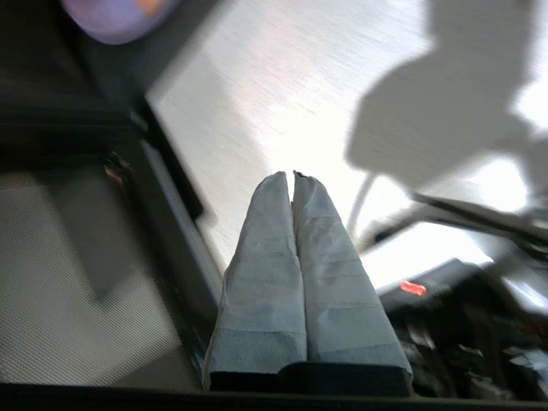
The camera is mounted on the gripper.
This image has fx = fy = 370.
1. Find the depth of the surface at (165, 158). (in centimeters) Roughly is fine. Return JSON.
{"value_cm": 44}
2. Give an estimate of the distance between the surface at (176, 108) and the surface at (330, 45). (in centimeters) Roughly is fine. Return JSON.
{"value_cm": 19}
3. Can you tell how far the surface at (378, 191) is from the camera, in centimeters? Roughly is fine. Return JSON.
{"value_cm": 32}
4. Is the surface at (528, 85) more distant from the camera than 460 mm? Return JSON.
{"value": false}
